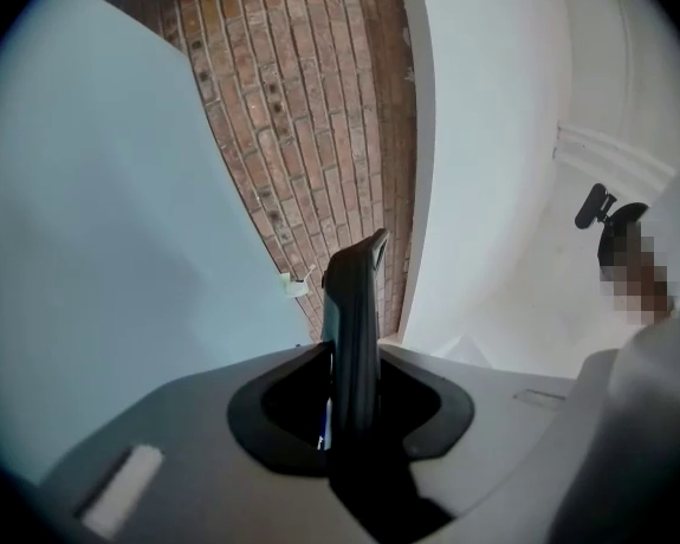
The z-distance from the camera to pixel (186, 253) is 23.1 cm.
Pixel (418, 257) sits 88.0 cm from the camera.
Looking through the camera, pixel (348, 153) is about 54.7 cm away.
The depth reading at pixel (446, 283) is 110.2 cm.
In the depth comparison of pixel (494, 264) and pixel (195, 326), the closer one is pixel (195, 326).
